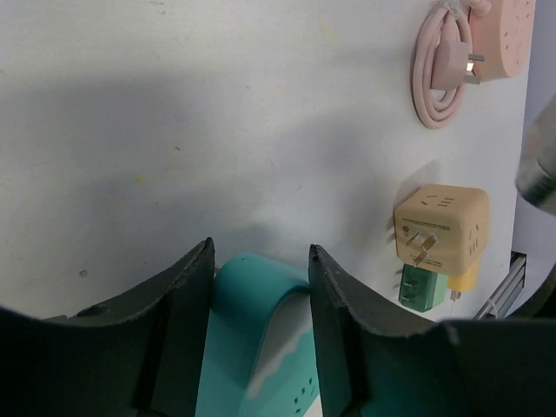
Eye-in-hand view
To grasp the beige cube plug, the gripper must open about 3 in.
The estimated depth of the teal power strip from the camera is 5 in.
